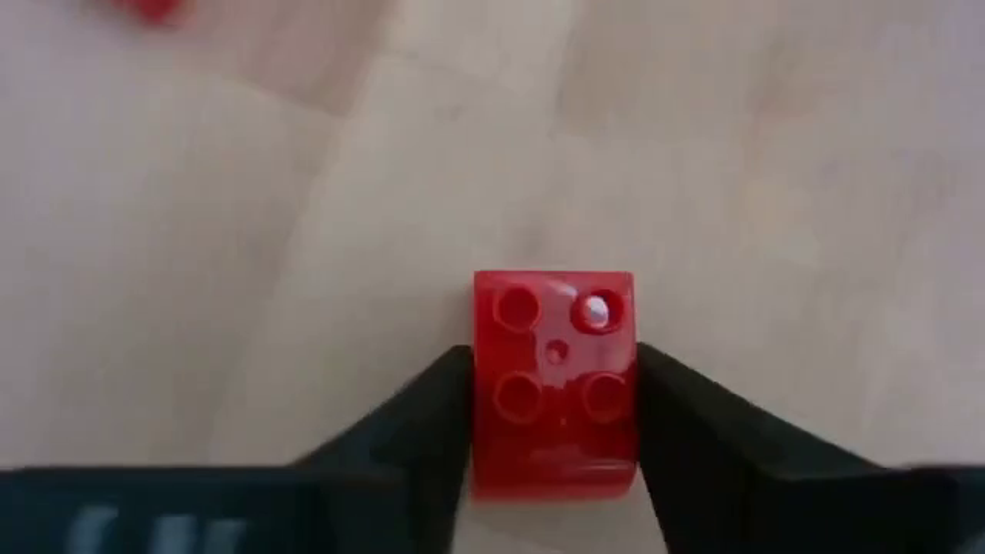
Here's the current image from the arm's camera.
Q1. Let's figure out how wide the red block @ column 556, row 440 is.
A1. 0.030 metres

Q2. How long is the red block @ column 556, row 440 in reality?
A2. 0.041 metres

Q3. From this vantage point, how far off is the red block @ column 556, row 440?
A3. 0.090 metres

